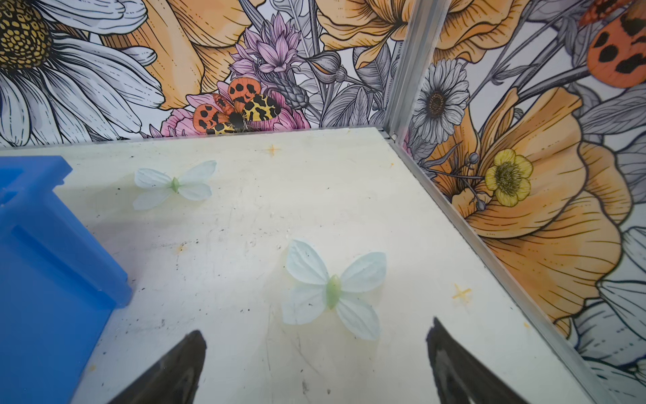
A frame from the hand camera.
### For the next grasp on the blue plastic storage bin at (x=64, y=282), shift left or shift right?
left

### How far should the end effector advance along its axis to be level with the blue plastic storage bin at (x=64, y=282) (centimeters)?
5.1

